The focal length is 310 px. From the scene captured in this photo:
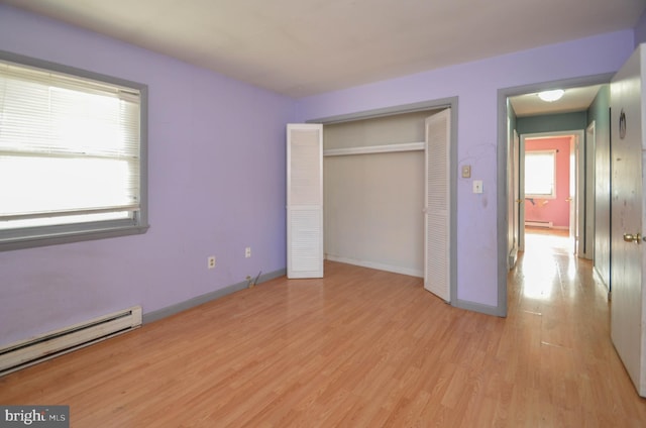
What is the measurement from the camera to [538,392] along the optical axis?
5.99 feet

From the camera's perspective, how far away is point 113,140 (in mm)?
2512

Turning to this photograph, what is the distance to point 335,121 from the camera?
4.03m

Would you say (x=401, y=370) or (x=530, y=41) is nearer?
(x=401, y=370)

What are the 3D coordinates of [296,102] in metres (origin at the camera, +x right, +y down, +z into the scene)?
(-0.38, -1.57, 4.38)

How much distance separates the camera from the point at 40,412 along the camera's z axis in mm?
1679

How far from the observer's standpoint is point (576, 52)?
2551 mm

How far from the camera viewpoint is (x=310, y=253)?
4.09m

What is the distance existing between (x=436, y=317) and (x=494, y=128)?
6.04 feet

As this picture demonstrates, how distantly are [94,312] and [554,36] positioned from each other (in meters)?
4.24

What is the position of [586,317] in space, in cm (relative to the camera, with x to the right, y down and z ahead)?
(242, 95, 285)

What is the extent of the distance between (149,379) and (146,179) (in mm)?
1599

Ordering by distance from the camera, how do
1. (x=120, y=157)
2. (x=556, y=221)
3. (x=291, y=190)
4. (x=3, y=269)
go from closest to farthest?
(x=3, y=269) < (x=120, y=157) < (x=291, y=190) < (x=556, y=221)

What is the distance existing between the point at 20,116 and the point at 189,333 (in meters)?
1.93

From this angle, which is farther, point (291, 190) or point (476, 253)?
point (291, 190)

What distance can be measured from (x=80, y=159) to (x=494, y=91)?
356cm

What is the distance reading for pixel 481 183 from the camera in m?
2.98

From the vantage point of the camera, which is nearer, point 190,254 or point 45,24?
point 45,24

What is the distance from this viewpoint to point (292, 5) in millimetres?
2074

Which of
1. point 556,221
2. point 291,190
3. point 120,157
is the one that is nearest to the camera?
point 120,157

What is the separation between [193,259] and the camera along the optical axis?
3.11 meters

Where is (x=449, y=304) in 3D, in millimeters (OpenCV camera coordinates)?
(1302, 929, 3191)

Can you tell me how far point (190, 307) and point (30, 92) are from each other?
2.11 metres
